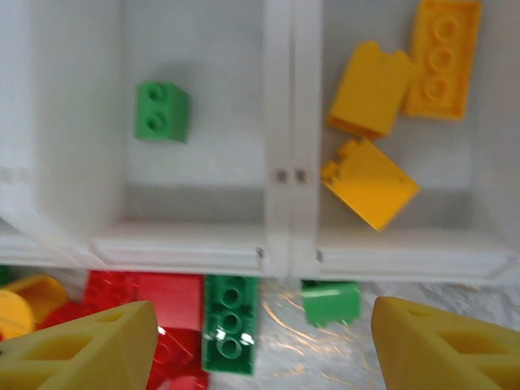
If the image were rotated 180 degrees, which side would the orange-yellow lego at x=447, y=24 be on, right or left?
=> left
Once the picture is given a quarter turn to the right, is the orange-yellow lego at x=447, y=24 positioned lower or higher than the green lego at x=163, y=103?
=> lower
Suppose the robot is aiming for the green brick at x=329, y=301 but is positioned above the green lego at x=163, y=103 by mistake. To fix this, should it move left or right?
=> right
